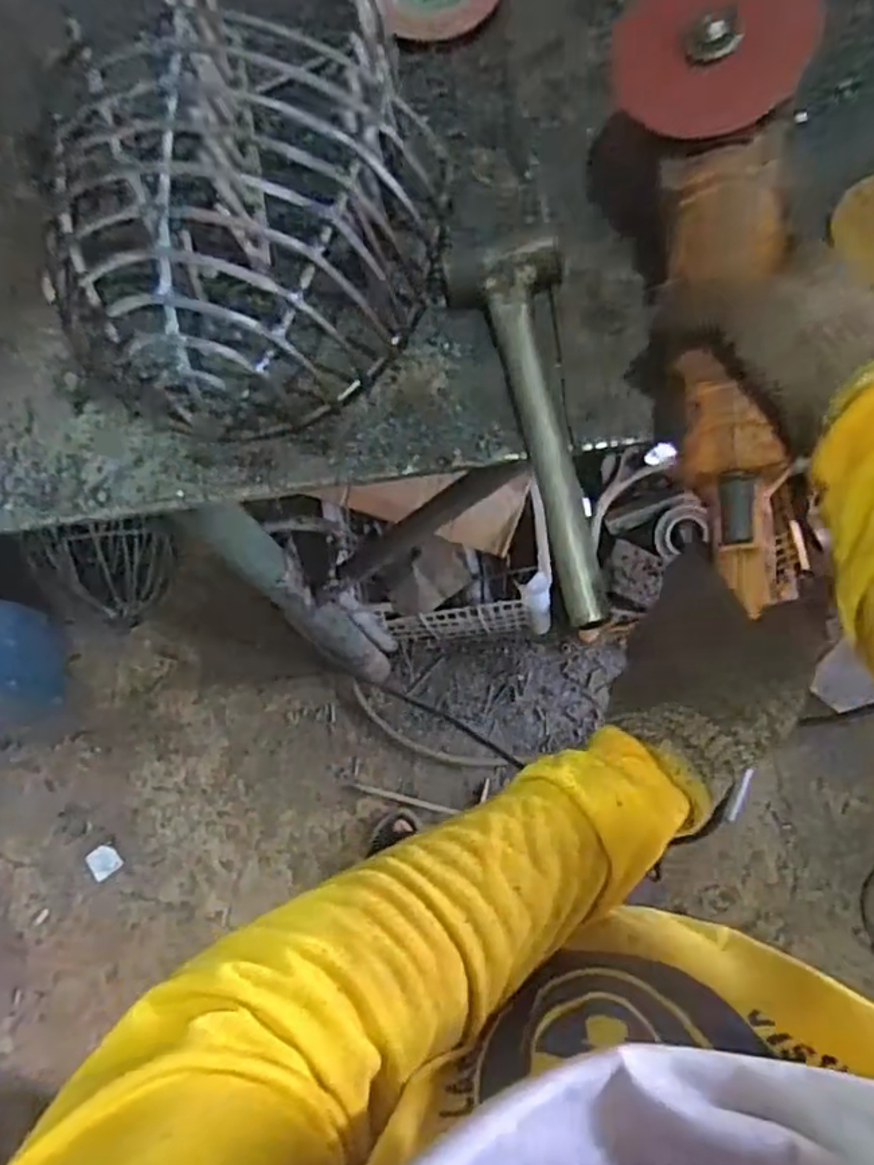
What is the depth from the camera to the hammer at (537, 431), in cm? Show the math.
Edge pixels: (520, 241), (574, 631)
True span parallel to the image plane ≈ 23.2 cm
Apparent span = √((574 - 520)² + (631 - 241)²) = 394 px
Focal length ≈ 810 px
Distance = focal length × true span / apparent span = 810 × 23.2 / 394 = 47.7 cm
